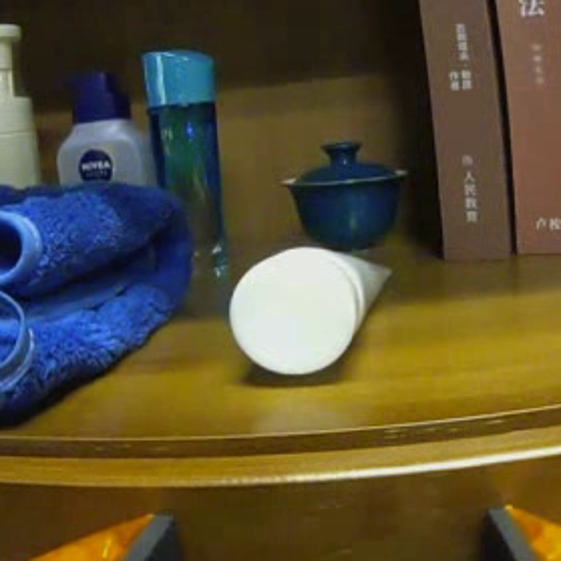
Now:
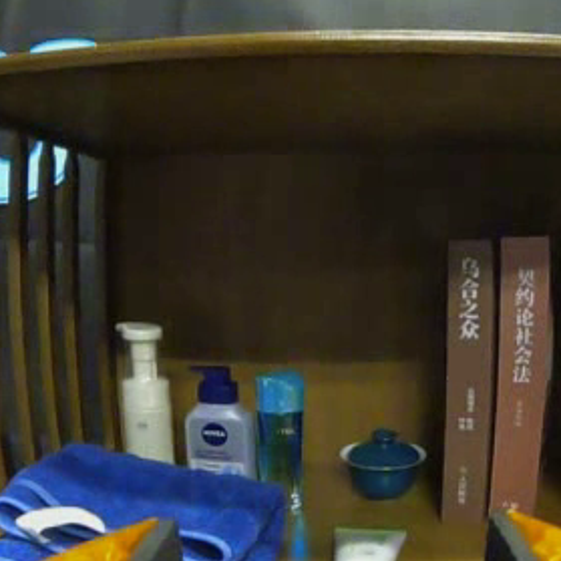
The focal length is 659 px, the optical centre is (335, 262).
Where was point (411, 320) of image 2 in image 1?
[368, 22]
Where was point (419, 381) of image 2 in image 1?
[389, 94]
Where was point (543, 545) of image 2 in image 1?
on the gripper
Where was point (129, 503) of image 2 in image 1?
out of view
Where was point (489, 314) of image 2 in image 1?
out of view
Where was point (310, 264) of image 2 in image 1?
out of view
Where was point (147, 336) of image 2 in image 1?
out of view
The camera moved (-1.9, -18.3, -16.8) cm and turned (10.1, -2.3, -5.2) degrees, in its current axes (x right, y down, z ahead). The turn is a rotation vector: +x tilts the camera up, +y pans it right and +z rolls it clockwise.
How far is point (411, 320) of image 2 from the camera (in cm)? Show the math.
In image 1: (368, 22)
Lens distortion: too large to triangulate
Depth ≈ 65.5 cm
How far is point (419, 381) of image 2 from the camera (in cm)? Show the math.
In image 1: (389, 94)
Lens distortion: too large to triangulate
Depth ≈ 65.4 cm
